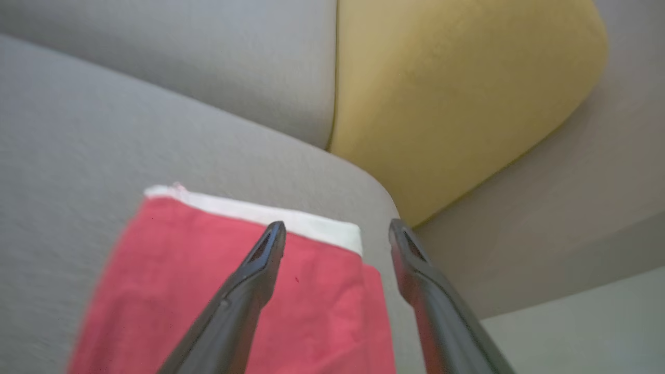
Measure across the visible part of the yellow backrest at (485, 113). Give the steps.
Real span ≈ 40.0 cm
Edge pixels: (335, 113), (571, 113)
Span in pixels = 571 - 335 = 236 px
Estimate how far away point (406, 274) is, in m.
0.09
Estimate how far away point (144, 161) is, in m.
0.21
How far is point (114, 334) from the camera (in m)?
0.14
